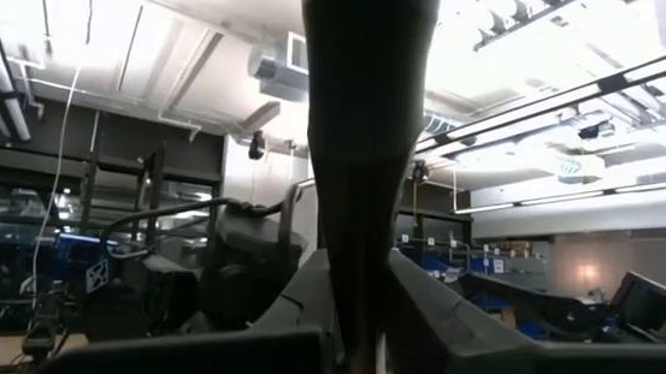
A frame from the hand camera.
what depth is the handle near x=361, y=162 at
In metres, please. Leave out the unit.
0.07

I need to know if the spot at x=541, y=102 is closer than 6 meters to the camera. Return a boolean.
True

How much distance separates the camera from the spot at x=174, y=76 (metres)? Leave out the unit.
3.88

What distance separates the spot at x=652, y=65 from the camera (metres)? Leave out the unit.
2.15

Depth comparison between the spot at x=154, y=308 and the spot at x=543, y=251: which is farther?
spot at x=543, y=251

